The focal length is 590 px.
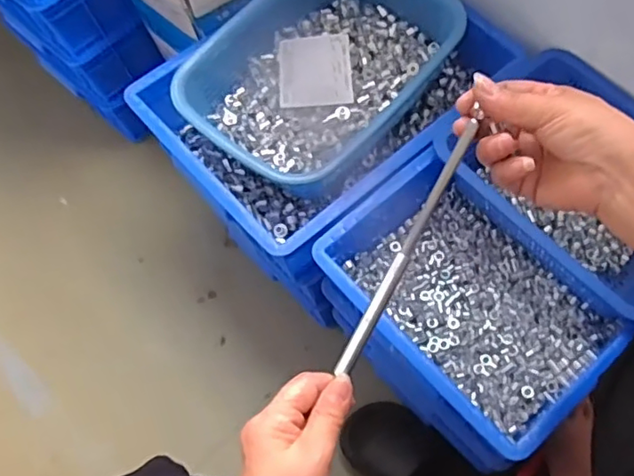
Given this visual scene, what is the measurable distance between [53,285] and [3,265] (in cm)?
9.1

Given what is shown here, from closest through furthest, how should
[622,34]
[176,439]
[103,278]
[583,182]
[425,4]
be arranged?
[583,182]
[622,34]
[425,4]
[176,439]
[103,278]

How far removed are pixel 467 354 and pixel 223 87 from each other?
0.463 metres

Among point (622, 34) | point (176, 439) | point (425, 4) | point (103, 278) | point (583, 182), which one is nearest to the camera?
point (583, 182)

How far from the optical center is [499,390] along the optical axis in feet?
2.009

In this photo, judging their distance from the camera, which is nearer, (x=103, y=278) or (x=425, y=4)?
(x=425, y=4)

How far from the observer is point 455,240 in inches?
28.38

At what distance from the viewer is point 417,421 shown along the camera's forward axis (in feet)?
2.538

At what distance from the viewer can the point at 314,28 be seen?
82.4cm

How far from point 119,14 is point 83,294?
0.441m

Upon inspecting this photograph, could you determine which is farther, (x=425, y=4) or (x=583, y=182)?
(x=425, y=4)

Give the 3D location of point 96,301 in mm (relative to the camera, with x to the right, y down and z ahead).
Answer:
(-345, 105, 1024)

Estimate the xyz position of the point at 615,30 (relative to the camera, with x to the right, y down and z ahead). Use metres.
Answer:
(0.351, -0.241, 0.650)

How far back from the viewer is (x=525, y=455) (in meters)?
0.526

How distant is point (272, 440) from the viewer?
0.389 meters

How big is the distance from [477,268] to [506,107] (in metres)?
0.355

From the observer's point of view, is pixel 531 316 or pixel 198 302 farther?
pixel 198 302

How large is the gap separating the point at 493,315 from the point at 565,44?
35.8cm

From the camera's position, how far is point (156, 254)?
104.4 centimetres

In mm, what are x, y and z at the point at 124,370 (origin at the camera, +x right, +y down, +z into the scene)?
(-286, 207, 968)

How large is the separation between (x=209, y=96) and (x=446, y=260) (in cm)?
36.7

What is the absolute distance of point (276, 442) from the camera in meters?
0.389

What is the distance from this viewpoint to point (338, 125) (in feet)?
2.403
